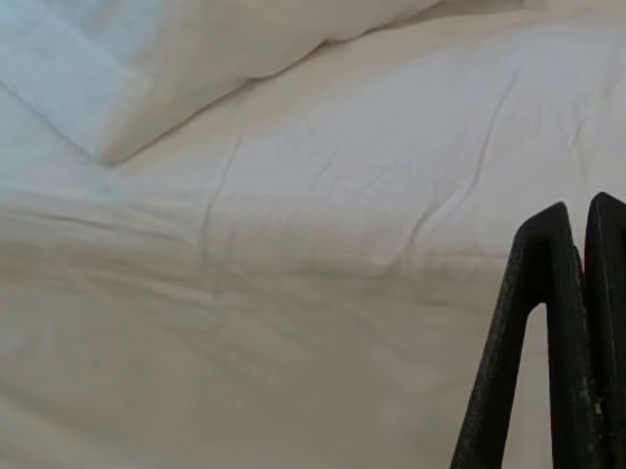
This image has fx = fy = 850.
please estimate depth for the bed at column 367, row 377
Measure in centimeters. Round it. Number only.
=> 47
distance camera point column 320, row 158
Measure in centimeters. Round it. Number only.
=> 44
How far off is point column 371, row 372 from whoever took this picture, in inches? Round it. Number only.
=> 18
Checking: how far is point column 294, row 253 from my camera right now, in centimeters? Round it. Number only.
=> 44
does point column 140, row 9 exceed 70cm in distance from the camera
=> Nope
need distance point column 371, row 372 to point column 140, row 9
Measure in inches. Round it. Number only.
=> 9
